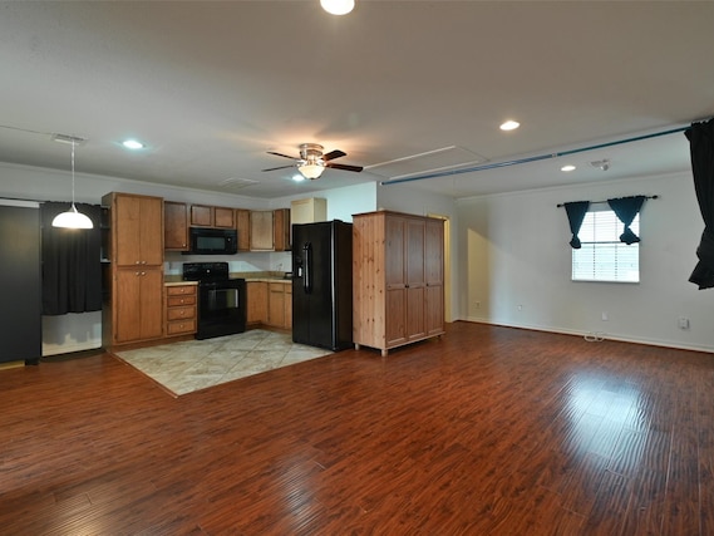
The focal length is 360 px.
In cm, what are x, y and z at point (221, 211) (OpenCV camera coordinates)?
(-244, -103, 656)

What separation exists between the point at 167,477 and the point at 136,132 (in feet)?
9.79

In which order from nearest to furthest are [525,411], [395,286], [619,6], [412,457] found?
[619,6] < [412,457] < [525,411] < [395,286]

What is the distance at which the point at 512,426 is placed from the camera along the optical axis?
279cm

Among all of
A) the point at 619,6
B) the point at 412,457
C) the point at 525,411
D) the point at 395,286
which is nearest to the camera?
the point at 619,6

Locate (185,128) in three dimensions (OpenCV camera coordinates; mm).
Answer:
(-1571, -1281, 3334)

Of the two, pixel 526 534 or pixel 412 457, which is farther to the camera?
pixel 412 457

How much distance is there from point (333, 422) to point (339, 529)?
3.83ft

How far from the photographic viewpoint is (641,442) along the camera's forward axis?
251cm

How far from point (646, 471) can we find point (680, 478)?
166 mm

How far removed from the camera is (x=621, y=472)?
85.1 inches

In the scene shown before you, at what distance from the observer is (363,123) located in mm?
3176

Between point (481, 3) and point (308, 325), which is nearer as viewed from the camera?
point (481, 3)

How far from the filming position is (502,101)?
2681 millimetres

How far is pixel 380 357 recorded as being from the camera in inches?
190

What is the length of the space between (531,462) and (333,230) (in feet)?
11.9

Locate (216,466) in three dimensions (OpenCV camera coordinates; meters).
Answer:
(-0.91, 1.29, 2.36)

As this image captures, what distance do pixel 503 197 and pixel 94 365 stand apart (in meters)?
6.97

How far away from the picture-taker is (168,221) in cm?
594

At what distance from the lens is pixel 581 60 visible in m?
2.10

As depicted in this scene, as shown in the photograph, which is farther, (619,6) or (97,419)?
(97,419)

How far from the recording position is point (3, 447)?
8.79 feet

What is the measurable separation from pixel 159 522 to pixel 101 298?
4.45 meters
